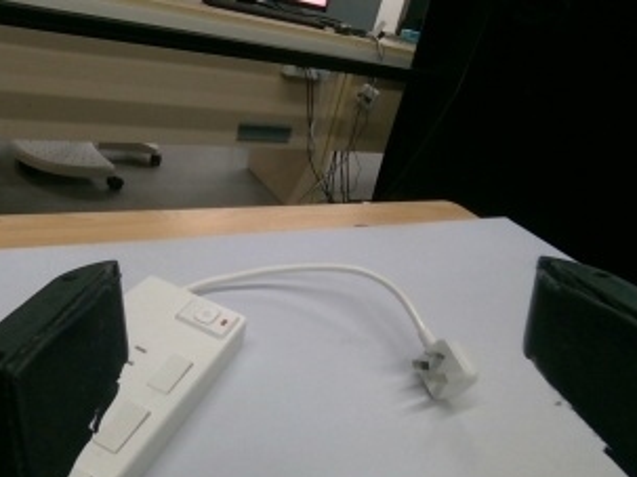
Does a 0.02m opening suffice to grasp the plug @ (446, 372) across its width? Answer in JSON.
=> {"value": false}
